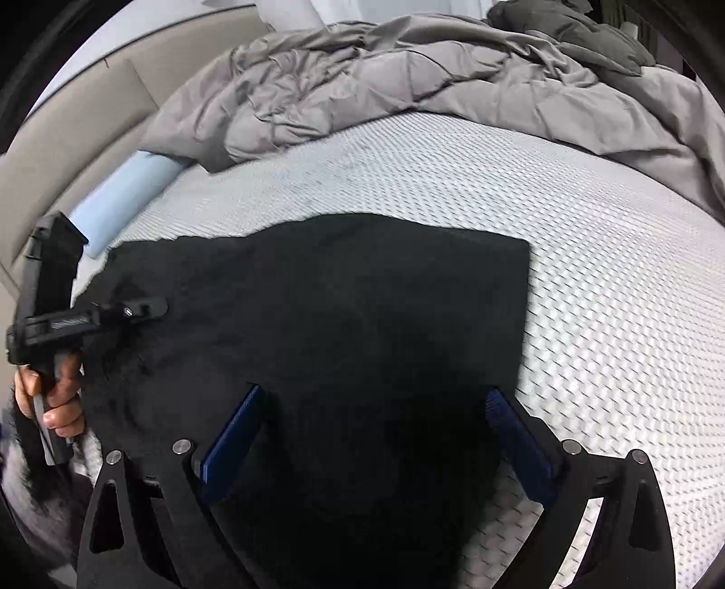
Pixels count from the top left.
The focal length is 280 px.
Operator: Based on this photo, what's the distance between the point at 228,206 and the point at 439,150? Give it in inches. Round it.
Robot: 14 inches
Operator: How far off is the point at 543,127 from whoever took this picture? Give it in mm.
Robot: 265 millimetres
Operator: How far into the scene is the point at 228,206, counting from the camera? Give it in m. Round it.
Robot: 0.40 metres
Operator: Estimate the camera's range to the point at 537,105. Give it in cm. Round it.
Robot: 26 centimetres
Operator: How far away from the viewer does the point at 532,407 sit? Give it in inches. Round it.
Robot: 6 inches
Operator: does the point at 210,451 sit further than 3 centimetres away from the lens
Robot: yes
